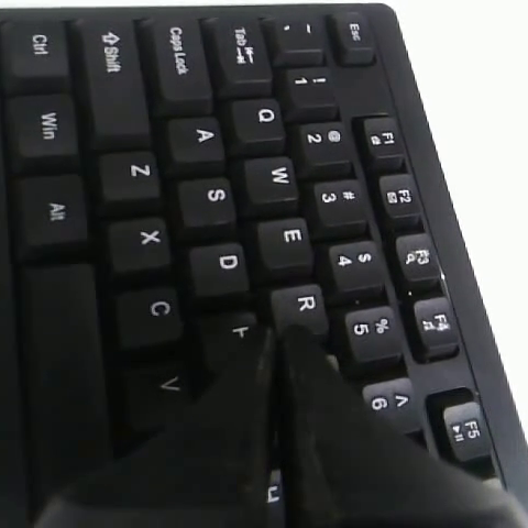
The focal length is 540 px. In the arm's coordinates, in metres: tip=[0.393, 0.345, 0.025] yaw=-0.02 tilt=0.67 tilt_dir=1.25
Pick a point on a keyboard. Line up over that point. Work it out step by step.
Keyboard: pixel (163, 178)
Going straight down, the gripper lands at: (260, 394)
Gap right in the image ~ -0.027 m
Gap up in the image ~ 0.056 m
Image right, in the arm's axes = (cos(yaw), sin(yaw)) = (cos(-0.02), sin(-0.02)) = (1.000, -0.020)
Image up, in the arm's axes = (-sin(yaw), cos(yaw)) = (0.020, 1.000)
Move = gap right * image right + gap up * image up = -0.027 * (1.000, -0.020) + 0.056 * (0.020, 1.000) = (-0.026, 0.057) m
Target = tip + move = (0.393, 0.345) + (-0.026, 0.057) = (0.367, 0.402) m
Distance to move = sqrt((-0.026)**2 + 0.057**2) = 0.063 m
Lined up to begin with (within 0.02 m)? 0.063 >= 0.02, so no
